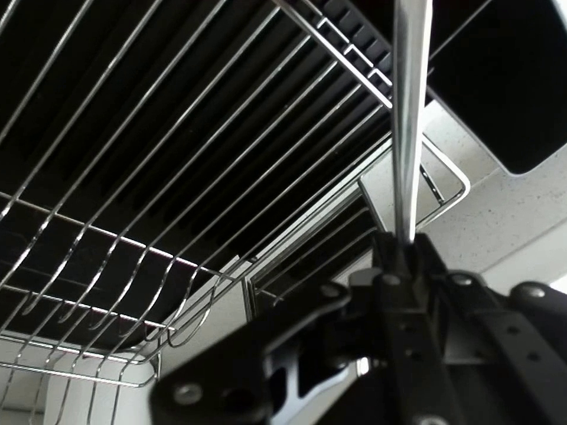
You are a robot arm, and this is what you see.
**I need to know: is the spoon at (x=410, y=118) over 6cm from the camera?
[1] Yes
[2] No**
1

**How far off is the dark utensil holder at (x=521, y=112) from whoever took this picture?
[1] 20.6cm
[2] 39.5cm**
1

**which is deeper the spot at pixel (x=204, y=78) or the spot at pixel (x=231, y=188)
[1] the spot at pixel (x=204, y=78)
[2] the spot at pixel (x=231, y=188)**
2

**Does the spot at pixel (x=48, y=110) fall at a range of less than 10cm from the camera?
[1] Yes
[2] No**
2

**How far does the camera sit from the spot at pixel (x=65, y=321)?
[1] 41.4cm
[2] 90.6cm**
1

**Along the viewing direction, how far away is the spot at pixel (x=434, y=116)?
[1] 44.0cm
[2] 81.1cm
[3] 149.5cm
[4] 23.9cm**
1

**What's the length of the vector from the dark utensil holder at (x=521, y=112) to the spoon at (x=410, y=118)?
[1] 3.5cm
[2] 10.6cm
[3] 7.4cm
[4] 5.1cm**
2

